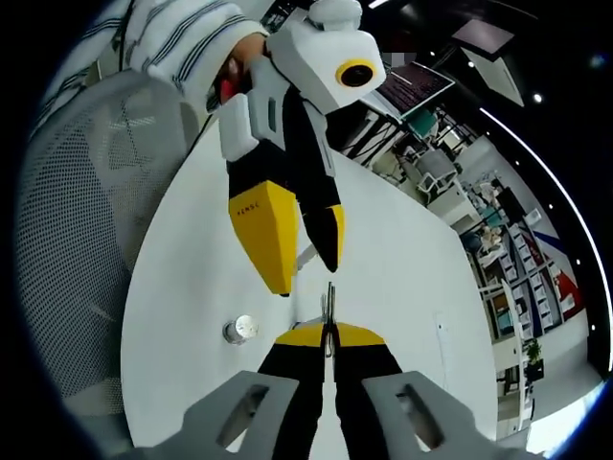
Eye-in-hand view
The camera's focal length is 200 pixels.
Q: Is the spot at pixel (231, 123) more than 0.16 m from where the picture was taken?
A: No.
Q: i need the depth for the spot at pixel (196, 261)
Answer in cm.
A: That's 20.0 cm.
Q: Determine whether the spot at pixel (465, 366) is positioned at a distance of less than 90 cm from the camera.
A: Yes.
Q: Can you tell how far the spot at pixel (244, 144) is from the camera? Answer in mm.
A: Maybe 72 mm.
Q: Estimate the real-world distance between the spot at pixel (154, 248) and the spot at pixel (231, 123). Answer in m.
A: That's roughly 0.193 m.
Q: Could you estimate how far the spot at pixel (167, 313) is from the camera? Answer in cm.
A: The camera is 15.1 cm from the spot at pixel (167, 313).
